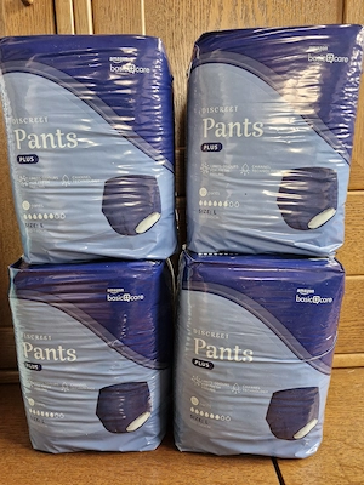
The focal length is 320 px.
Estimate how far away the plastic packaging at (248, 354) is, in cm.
46.3
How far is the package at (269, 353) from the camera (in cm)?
46.3
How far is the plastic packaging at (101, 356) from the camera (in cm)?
47.9
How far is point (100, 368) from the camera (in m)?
0.410
